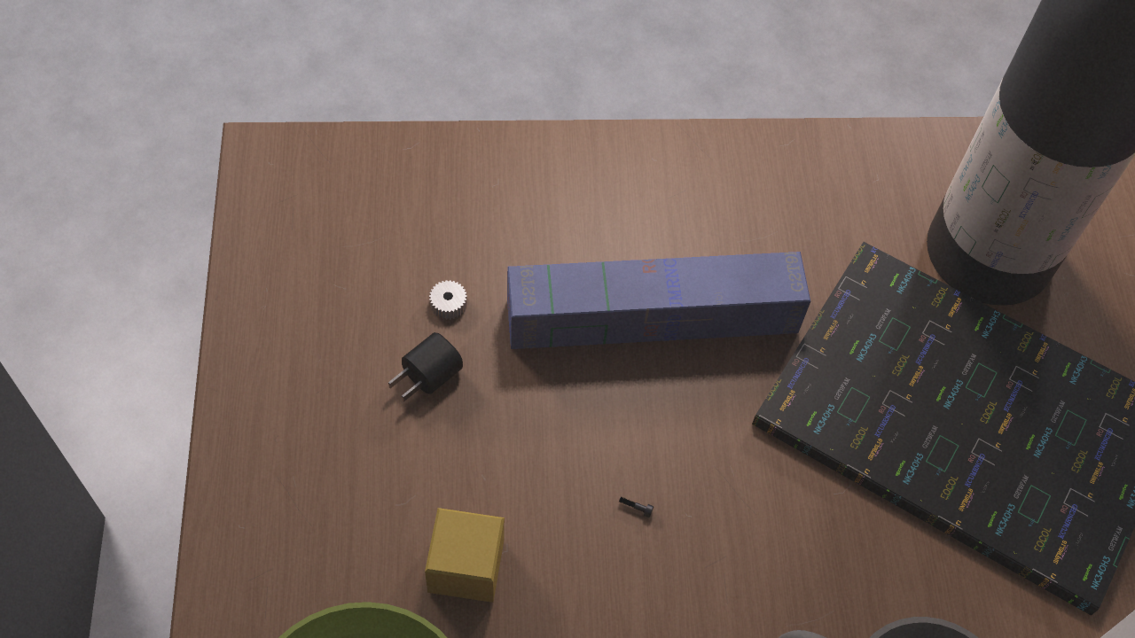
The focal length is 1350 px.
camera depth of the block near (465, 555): 759 mm
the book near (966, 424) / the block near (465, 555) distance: 327 mm
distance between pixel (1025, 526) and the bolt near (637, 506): 234 mm
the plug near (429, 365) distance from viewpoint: 835 mm
